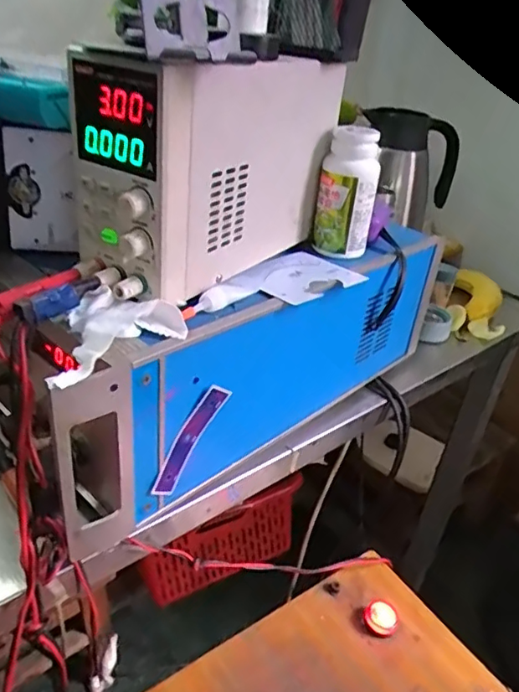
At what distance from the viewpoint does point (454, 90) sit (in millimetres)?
1186

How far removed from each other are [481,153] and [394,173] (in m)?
0.600

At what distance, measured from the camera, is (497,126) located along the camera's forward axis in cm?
123.5

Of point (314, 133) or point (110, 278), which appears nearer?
point (110, 278)

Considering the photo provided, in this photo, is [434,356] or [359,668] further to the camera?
[434,356]

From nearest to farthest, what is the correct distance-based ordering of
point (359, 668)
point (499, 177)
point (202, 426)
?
point (202, 426)
point (359, 668)
point (499, 177)

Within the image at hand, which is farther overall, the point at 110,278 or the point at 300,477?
the point at 300,477

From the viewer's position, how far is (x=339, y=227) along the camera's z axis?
1.626 feet

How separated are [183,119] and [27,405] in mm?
196

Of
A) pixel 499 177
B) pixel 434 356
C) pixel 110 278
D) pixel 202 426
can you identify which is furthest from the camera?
pixel 499 177

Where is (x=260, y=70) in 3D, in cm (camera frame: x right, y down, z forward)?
(0.1, -18.4, 36.8)

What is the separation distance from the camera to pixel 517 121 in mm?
1224

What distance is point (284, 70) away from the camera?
388 millimetres

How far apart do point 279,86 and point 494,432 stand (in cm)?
124.5

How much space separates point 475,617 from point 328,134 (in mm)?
1423

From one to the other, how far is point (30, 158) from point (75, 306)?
0.475 feet

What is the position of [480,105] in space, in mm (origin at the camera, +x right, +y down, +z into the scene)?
(485, -527, 1206)

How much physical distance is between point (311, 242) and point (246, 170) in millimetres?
148

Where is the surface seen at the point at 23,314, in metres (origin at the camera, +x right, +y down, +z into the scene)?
(-0.135, -0.018, 0.315)

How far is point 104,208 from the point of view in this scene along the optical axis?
36.2 cm

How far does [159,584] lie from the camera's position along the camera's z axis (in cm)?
99.6

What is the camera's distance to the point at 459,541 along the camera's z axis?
4.972 ft

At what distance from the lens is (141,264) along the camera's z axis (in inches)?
14.00
